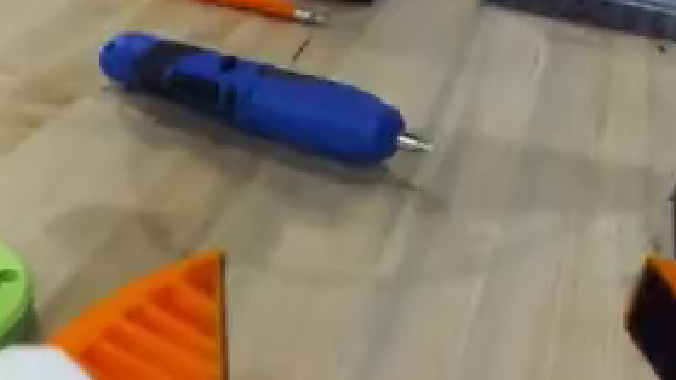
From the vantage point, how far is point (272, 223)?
1.617ft

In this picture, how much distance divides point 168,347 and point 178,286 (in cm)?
1.5

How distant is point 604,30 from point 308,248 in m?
0.468

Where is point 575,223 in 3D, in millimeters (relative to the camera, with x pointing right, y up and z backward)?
(140, -21, -548)

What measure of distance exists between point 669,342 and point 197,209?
339 mm

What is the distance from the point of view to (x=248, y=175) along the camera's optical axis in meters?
0.530

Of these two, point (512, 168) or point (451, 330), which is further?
point (512, 168)

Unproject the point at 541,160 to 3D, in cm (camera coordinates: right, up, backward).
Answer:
(13.3, 1.8, -60.7)

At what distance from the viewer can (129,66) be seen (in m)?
0.574

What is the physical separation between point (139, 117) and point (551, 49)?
37.6cm

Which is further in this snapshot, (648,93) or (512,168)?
(648,93)

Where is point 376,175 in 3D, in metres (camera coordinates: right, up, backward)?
(0.023, 0.009, -0.556)

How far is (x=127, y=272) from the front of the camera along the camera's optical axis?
0.433m

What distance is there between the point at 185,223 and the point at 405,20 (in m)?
0.375

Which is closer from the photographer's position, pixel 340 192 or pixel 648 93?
pixel 340 192

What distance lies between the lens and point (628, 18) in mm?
835

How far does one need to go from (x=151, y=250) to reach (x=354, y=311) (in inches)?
4.33

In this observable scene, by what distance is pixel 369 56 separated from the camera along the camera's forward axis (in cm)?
70.8

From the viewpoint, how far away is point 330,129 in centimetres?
53.4

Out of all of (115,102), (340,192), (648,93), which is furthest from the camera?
(648,93)

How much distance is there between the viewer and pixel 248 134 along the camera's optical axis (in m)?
0.572

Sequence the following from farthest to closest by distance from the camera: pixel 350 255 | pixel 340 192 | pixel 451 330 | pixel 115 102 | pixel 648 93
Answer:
pixel 648 93 > pixel 115 102 > pixel 340 192 > pixel 350 255 > pixel 451 330

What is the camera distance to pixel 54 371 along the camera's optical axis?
141mm
